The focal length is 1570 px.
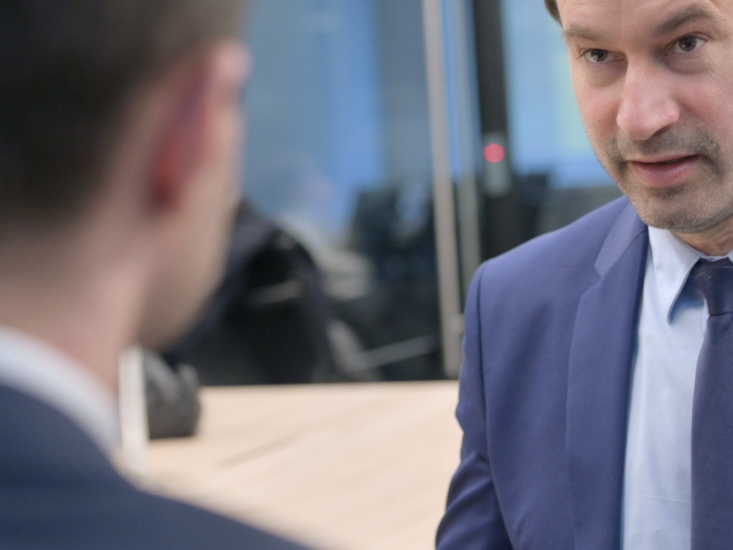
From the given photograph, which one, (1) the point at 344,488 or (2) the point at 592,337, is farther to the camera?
(1) the point at 344,488

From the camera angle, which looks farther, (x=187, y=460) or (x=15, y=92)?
(x=187, y=460)

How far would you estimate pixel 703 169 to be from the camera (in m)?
1.45

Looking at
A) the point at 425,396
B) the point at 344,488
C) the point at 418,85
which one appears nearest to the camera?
the point at 344,488

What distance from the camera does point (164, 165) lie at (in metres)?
0.57

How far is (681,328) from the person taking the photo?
1518mm

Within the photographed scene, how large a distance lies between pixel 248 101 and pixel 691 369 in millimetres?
3730

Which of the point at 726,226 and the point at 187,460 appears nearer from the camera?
the point at 726,226

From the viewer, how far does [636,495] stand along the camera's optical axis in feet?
4.83

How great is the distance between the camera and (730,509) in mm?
1367

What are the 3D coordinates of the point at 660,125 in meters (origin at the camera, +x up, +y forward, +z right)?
(0.14, 1.45, 0.28)

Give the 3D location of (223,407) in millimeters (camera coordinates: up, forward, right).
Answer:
(-265, 3187, -284)

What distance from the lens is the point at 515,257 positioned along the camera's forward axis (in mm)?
1686

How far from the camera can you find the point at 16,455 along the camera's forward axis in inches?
20.3

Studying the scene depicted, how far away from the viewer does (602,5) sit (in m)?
1.49

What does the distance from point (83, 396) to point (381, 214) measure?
446 centimetres

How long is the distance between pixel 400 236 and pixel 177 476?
8.29 ft

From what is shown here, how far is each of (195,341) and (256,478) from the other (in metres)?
1.22

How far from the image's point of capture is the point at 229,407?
3176mm

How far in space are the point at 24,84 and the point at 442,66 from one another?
4.35 metres

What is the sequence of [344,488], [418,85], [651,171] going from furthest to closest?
1. [418,85]
2. [344,488]
3. [651,171]

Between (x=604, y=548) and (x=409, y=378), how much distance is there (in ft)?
11.6

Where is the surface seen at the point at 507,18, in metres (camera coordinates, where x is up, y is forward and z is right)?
(0.80, 4.86, 0.44)
